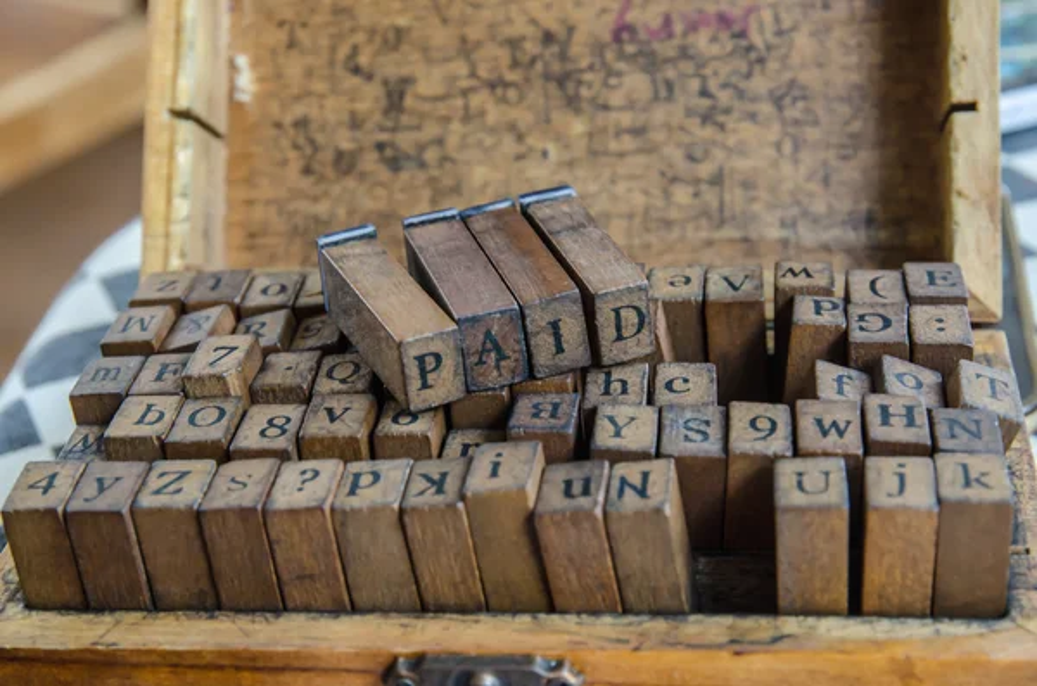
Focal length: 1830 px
> What's the real length of the wooden stamp block seen at x=391, y=320, longest dimension in millimetres?
About 30 mm
> What's the depth to the wooden stamp block seen at x=391, y=320 in millimetres?
About 263 mm
